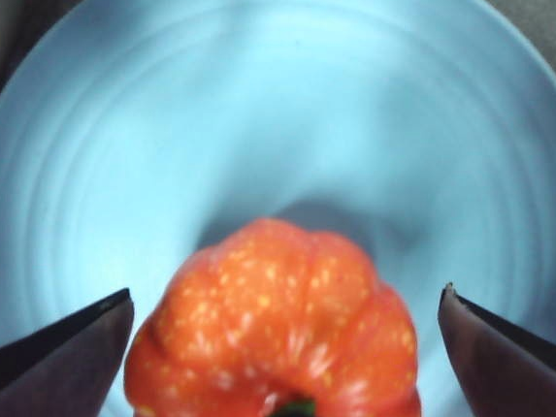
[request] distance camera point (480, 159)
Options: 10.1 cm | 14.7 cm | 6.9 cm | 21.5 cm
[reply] 14.7 cm
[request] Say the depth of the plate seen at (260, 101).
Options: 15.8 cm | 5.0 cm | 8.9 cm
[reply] 15.8 cm
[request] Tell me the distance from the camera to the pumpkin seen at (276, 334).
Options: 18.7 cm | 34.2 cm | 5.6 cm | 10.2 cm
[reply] 10.2 cm
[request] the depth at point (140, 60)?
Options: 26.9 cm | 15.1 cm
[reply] 15.1 cm
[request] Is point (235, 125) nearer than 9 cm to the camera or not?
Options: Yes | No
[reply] No
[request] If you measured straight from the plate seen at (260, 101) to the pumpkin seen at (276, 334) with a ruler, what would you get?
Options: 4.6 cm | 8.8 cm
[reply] 8.8 cm
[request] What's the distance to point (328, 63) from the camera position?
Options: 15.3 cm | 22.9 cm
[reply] 15.3 cm
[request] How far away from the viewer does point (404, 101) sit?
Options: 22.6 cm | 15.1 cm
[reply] 15.1 cm
